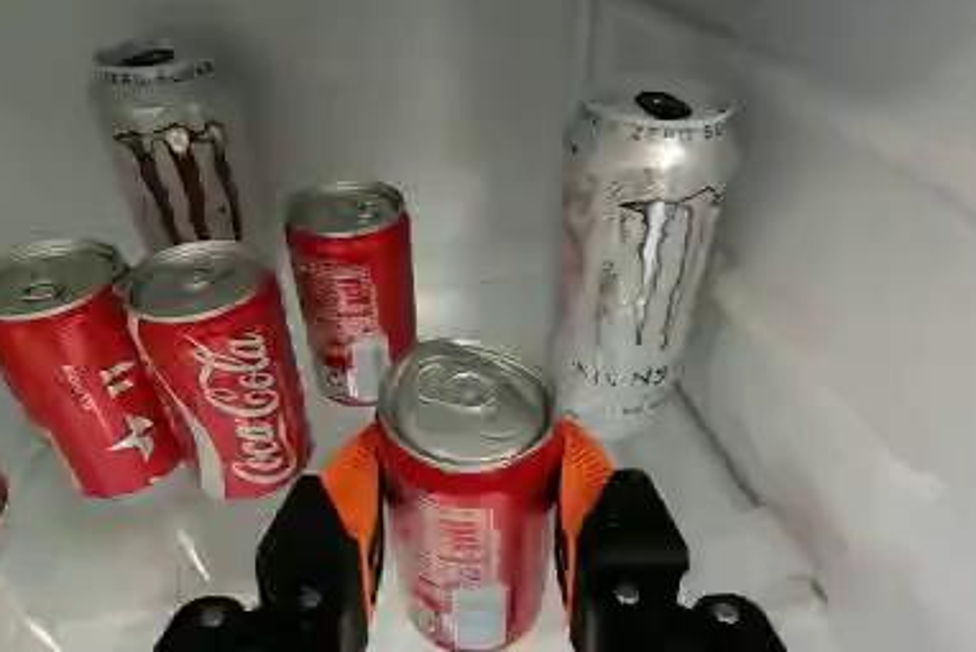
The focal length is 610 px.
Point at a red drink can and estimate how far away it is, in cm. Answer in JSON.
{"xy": [44, 305], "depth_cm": 21.8}
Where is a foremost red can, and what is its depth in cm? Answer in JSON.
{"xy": [471, 446], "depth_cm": 16.5}
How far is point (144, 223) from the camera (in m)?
0.30
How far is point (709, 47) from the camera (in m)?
0.26
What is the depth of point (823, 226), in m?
0.21
